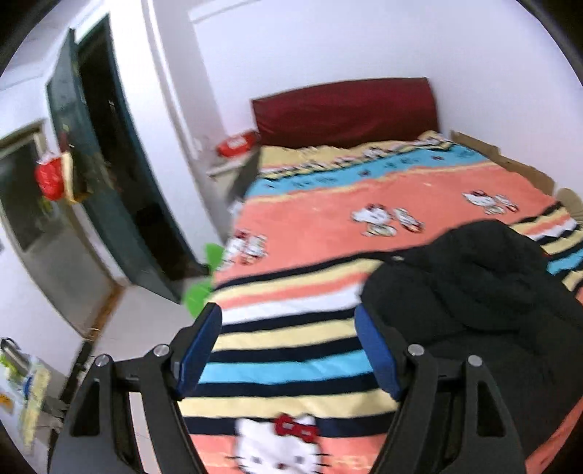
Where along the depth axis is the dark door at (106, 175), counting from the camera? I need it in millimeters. 885 millimeters
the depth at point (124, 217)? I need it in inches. 39.4 inches
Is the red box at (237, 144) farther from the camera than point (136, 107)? yes
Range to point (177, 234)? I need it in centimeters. 137.2 centimeters
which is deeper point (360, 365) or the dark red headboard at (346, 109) the dark red headboard at (346, 109)
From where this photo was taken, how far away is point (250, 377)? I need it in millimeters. 383 millimeters
